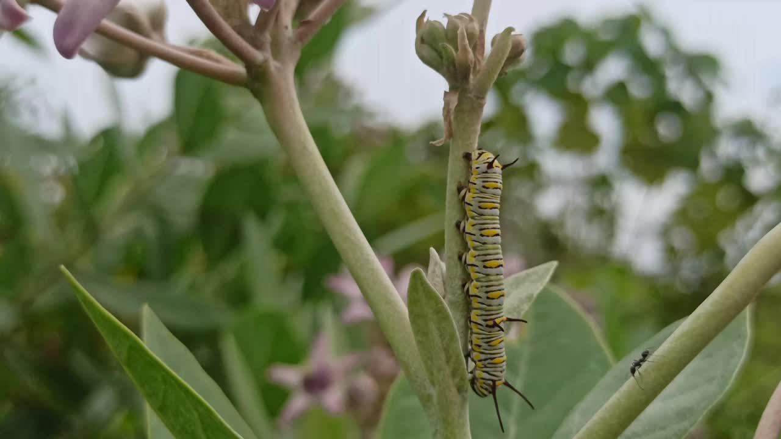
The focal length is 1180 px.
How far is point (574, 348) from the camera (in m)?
0.265
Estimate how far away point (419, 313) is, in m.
0.194
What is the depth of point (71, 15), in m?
0.192
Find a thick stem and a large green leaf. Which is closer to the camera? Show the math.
Thick stem: pixel (340, 220), depth ≈ 20.3 cm
Large green leaf: pixel (529, 370), depth ≈ 26.7 cm
Comparison: 20.3 < 26.7
Closer to the camera: thick stem
